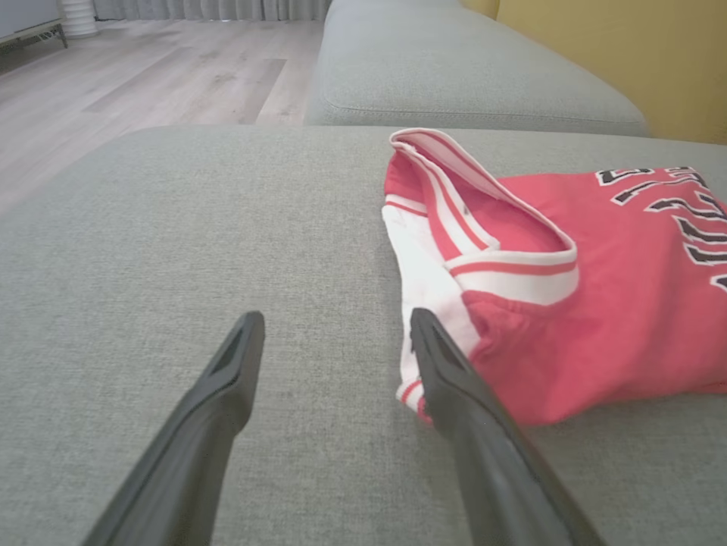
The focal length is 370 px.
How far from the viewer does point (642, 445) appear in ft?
0.499

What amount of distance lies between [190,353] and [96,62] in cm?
261.3

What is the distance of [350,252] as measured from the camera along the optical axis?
0.734 ft

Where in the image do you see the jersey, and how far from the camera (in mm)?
(608,288), 161 mm

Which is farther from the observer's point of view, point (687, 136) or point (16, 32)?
point (16, 32)

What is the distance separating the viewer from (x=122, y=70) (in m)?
1.864

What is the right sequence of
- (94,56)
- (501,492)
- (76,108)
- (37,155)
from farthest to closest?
(94,56)
(76,108)
(37,155)
(501,492)

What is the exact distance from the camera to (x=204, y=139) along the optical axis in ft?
1.190

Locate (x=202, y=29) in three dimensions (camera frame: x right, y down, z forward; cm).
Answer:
(-123.4, -187.3, 277.5)

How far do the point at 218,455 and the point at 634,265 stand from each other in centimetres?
18.1

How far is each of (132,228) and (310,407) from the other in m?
0.180

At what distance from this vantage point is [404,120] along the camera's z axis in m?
0.565

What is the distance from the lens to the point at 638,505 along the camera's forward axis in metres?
0.138

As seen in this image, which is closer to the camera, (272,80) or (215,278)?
(215,278)

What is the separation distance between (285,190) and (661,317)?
0.229m

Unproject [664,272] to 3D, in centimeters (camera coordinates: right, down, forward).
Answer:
(12.5, 0.0, 16.0)

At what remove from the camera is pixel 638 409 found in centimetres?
16.3

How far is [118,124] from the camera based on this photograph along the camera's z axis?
131.2 centimetres
